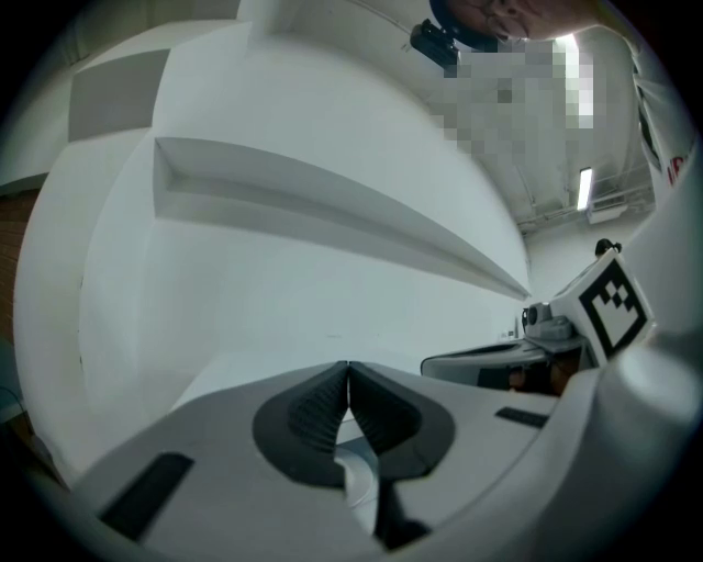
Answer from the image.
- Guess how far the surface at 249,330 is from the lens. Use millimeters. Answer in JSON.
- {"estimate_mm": 379}
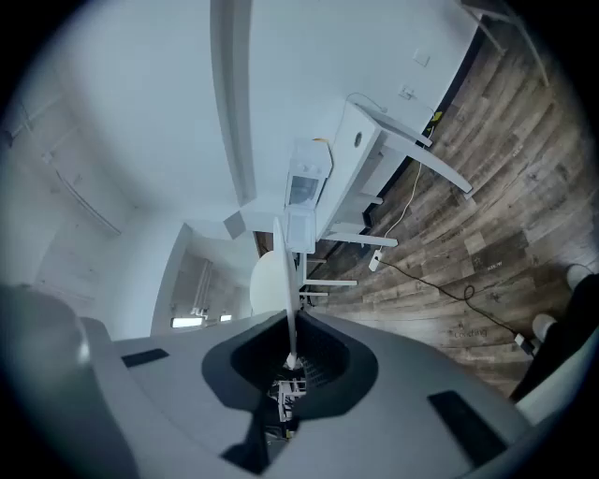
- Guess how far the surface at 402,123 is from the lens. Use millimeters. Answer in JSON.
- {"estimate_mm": 631}
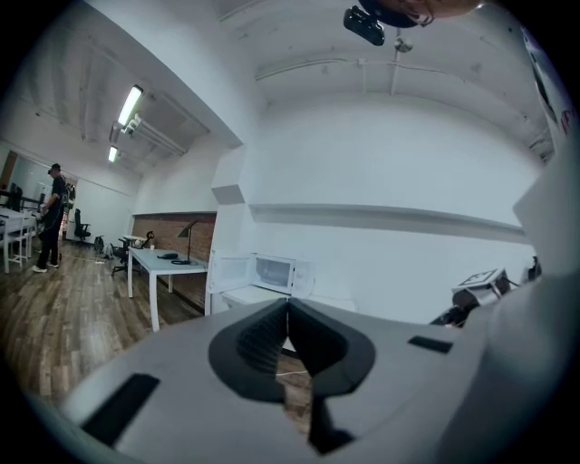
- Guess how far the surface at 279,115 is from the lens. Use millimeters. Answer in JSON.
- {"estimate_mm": 1446}
